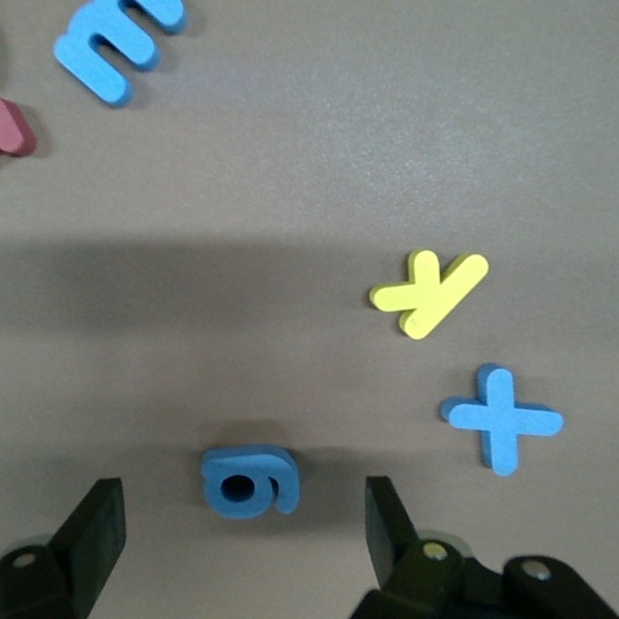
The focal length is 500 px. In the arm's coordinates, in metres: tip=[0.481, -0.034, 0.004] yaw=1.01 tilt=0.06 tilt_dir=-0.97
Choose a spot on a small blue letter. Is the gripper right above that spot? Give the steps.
Small blue letter: at (248, 480)
Spot straight below the gripper: (245, 484)
Offset right in the picture ≈ 0.000 m
Offset up in the picture ≈ -0.002 m
Picture right, in the arm's axes = (cos(yaw), sin(yaw)) = (cos(1.01), sin(1.01)) = (0.532, 0.847)
Picture up, in the arm's axes = (-sin(yaw), cos(yaw)) = (-0.847, 0.532)
Move = offset right · picture right + offset up · picture up = 0.000 · (0.532, 0.847) + (-0.002) · (-0.847, 0.532) = (0.002, -0.001) m
Goal = tip + move = (0.481, -0.034) + (0.002, -0.001) = (0.483, -0.035) m
Length of the move = √(0.002² + (-0.001)²) = 0.002 m
Lined up (within 0.02 m)? 0.002 < 0.02, so yes
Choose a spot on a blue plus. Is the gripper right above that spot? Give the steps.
Blue plus: at (503, 418)
Spot straight below the gripper: (245, 484)
Offset right in the picture ≈ 0.084 m
Offset up in the picture ≈ 0.024 m
Picture right, in the arm's axes = (cos(yaw), sin(yaw)) = (cos(1.01), sin(1.01)) = (0.532, 0.847)
Picture up, in the arm's axes = (-sin(yaw), cos(yaw)) = (-0.847, 0.532)
Move = offset right · picture right + offset up · picture up = 0.084 · (0.532, 0.847) + 0.024 · (-0.847, 0.532) = (0.024, 0.084) m
Goal = tip + move = (0.481, -0.034) + (0.024, 0.084) = (0.505, 0.050) m
Length of the move = √(0.024² + 0.084²) = 0.087 m
Lined up (within 0.02 m)? 0.087 ≥ 0.02, so no
